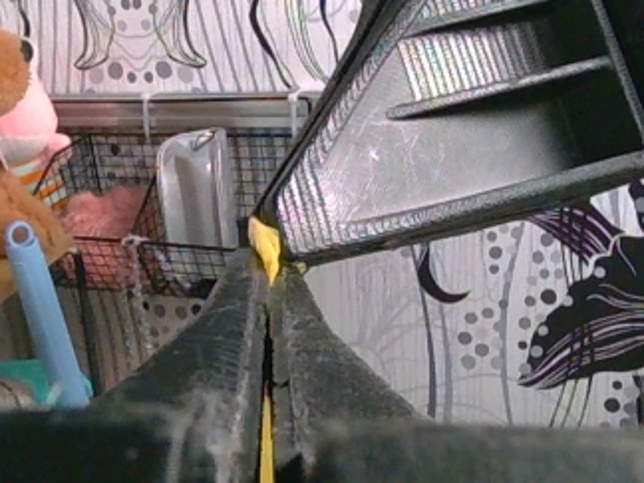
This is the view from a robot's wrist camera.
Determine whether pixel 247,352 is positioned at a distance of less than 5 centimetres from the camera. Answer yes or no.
No.
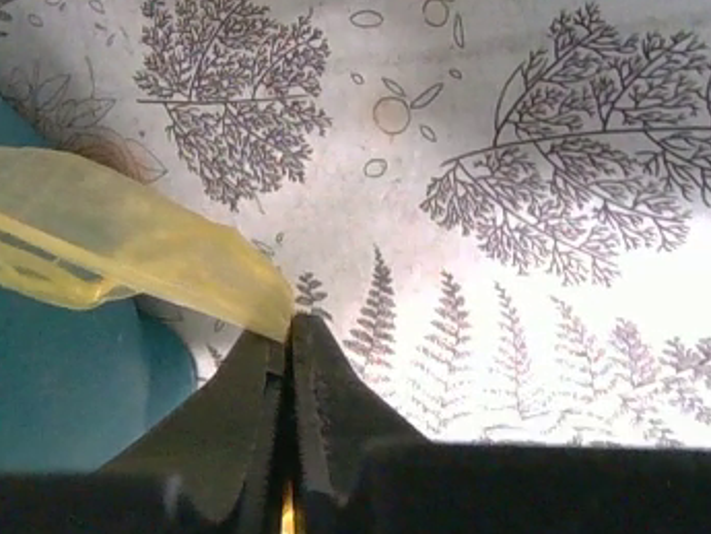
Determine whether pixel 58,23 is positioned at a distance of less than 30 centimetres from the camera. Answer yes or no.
Yes.
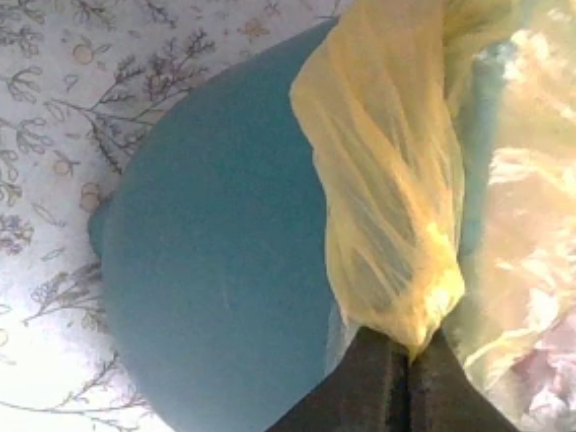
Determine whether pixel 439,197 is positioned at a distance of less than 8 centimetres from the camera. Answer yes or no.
No.
